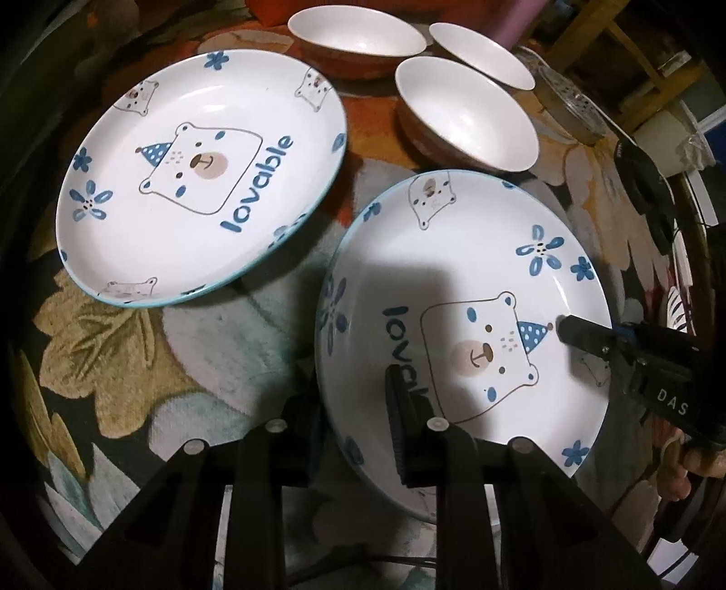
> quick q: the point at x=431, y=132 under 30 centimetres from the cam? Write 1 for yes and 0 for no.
1
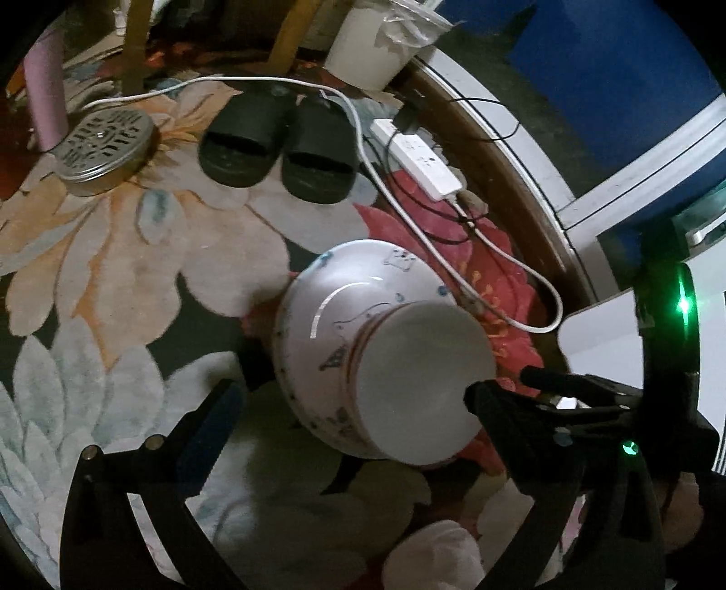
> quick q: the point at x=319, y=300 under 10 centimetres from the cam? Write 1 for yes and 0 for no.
0
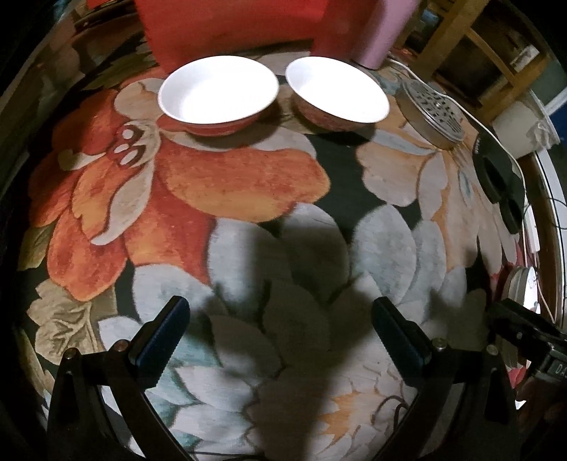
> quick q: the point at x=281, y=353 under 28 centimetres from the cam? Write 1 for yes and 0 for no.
1
